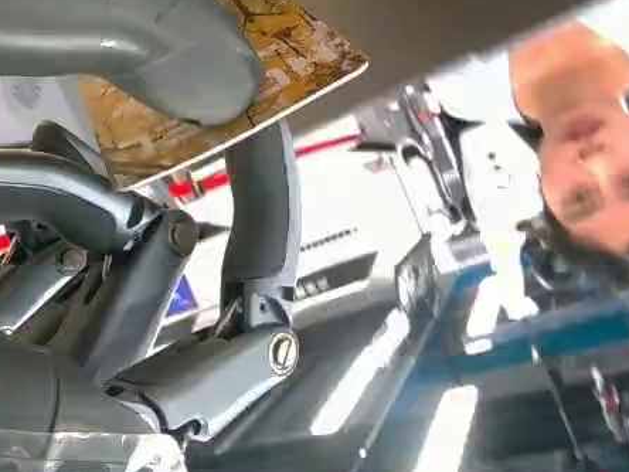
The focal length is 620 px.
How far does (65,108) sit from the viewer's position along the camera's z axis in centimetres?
139.0

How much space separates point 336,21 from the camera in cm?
30.2

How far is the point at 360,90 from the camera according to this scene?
11.48 inches

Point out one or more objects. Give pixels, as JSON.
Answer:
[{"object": "card", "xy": [272, 55]}]

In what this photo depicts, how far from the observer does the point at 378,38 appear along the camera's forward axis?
29.1 cm

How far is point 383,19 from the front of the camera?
0.955 feet

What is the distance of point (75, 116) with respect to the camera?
4.561 feet

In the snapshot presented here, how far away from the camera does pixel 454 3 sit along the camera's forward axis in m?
0.277
